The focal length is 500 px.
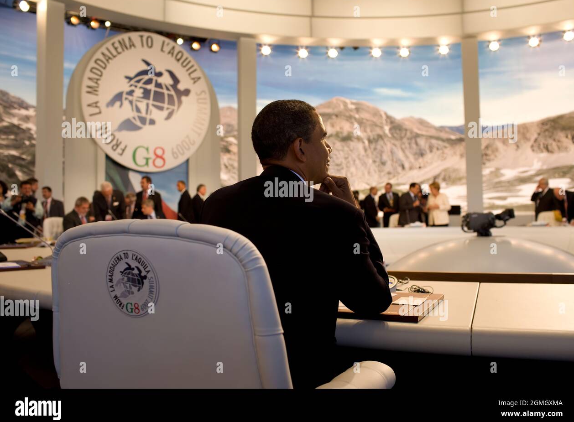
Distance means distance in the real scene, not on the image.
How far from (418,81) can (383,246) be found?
29.8 feet

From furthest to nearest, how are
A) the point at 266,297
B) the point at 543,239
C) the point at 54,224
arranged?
the point at 54,224, the point at 543,239, the point at 266,297

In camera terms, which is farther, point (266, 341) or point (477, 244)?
point (477, 244)

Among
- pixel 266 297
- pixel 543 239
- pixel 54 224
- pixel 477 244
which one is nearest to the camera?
pixel 266 297

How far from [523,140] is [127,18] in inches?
345

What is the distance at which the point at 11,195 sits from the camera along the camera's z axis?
7.41 m

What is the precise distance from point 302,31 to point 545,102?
5994 millimetres

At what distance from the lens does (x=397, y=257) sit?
152 inches

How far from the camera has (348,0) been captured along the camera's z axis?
29.5 feet

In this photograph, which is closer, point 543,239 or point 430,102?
point 543,239

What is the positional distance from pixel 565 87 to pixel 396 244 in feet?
30.7

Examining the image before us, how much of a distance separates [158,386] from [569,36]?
10436 millimetres

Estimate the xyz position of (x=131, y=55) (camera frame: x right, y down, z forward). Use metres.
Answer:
(-2.72, -2.73, 8.71)

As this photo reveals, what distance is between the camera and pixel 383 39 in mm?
9175

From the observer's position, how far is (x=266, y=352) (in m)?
0.72

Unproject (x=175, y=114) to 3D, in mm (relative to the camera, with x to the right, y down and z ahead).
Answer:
(-2057, -1783, 9196)

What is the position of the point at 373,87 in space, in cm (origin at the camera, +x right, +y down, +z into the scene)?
(209, -301, 1206)

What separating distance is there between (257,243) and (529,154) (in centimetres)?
1183

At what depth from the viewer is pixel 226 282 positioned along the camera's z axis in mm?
714

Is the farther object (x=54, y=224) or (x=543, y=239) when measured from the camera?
(x=54, y=224)

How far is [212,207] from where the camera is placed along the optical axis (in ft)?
3.68

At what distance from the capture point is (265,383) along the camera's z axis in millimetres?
732

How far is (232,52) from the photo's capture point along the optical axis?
36.5 feet
